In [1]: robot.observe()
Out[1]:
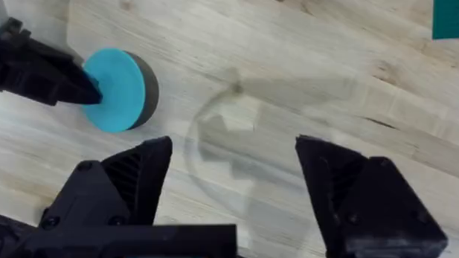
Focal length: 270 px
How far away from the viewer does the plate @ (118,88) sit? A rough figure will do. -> around 39 cm
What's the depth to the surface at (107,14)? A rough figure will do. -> around 38 cm
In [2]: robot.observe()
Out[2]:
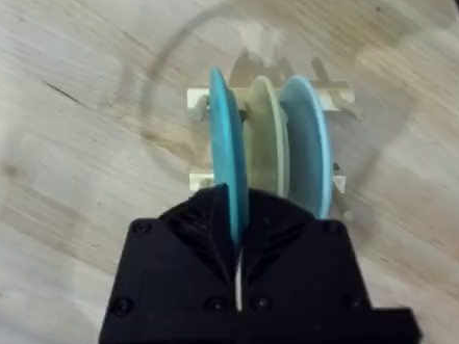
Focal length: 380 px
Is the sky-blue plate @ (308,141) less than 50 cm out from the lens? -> yes
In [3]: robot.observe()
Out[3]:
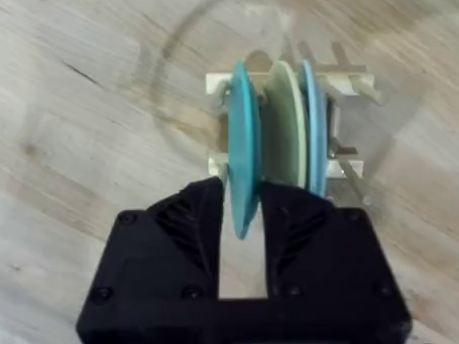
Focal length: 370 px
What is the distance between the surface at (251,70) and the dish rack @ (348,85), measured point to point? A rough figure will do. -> around 8 cm
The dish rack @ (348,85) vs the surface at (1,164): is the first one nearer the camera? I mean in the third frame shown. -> yes
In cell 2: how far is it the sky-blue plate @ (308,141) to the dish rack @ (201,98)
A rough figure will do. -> around 10 cm
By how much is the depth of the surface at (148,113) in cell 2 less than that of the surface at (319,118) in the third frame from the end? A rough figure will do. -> 10 cm
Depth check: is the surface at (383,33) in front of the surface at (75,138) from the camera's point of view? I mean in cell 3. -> yes
